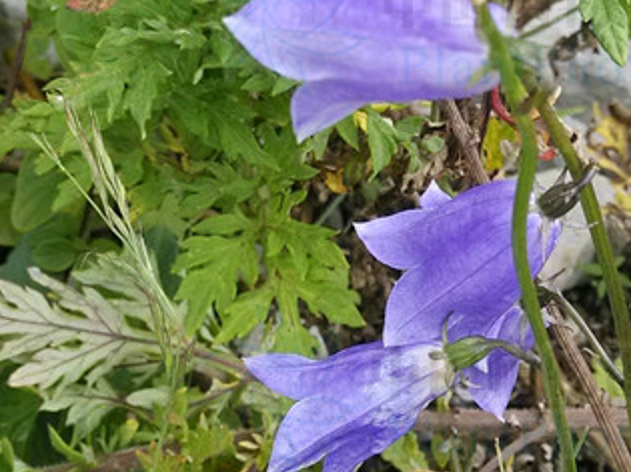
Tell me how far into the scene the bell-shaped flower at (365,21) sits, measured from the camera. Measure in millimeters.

336 mm

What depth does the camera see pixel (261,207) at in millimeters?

511 mm

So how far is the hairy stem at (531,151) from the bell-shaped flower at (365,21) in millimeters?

36 mm

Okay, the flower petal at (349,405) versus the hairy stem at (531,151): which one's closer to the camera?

The hairy stem

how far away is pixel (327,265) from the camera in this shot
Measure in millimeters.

510 mm

